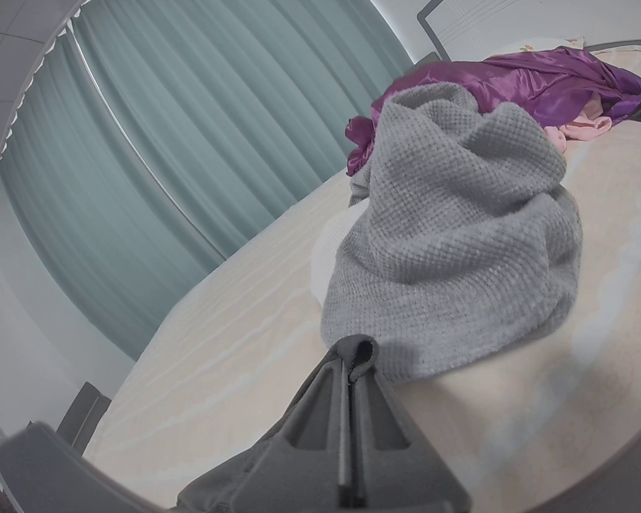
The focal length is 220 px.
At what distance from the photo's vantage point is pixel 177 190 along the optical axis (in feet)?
4.095

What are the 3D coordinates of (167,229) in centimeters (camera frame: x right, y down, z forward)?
(-104.1, -17.0, 137.1)

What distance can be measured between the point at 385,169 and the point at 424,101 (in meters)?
0.065

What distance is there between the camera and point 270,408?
15.6cm

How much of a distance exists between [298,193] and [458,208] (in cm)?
131.4

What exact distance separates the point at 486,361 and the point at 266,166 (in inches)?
53.76

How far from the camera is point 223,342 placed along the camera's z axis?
0.313 m

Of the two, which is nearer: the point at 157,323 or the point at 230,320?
the point at 230,320

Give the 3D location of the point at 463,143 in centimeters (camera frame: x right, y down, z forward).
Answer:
(7.2, -5.8, 9.2)

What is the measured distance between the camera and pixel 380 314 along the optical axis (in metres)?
0.113

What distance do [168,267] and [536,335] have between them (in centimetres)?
186.3

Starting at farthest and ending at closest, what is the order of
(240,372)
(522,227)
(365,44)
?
(365,44), (240,372), (522,227)

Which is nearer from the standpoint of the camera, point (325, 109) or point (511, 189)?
point (511, 189)

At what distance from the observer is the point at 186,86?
0.994m

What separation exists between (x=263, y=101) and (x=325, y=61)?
1.437ft

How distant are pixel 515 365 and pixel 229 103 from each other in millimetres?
1488

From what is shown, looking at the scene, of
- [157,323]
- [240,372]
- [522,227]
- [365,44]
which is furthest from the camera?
[157,323]

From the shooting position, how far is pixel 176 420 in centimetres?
22.3

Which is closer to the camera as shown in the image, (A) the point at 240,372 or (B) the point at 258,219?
(A) the point at 240,372

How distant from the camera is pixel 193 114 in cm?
107.3

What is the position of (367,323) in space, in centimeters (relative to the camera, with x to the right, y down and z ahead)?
(2.5, 3.6, 11.6)

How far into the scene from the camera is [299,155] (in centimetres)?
125.1

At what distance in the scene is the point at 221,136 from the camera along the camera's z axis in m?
1.151
